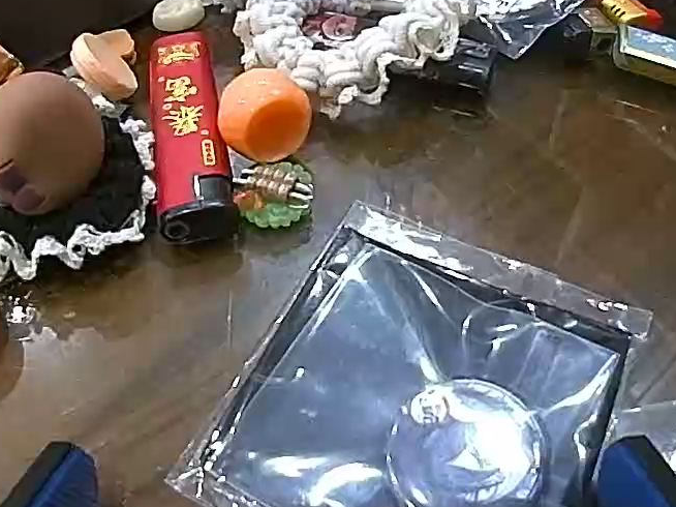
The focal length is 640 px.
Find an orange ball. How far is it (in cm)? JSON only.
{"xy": [265, 114], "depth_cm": 15.3}
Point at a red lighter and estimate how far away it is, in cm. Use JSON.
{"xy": [190, 156], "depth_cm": 15.4}
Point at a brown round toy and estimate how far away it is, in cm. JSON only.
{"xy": [30, 147], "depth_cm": 13.0}
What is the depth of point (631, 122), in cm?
18.2
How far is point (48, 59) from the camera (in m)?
0.19
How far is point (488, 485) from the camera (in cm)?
11.3
